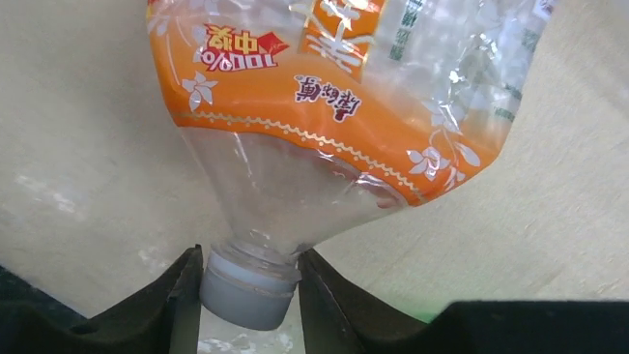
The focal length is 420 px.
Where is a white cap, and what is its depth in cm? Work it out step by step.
Position in the image: (245, 295)
Opposite edges: (235, 323), (253, 269)
Span in the image = √((253 - 235)² + (323 - 269)²) = 57 px
True span ≈ 1.7 cm
Depth = focal length · true span / span in the image = 420 · 1.7 / 57 = 12.5 cm
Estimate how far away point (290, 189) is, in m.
0.121
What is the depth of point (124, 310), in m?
0.086
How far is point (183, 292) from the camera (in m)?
0.098
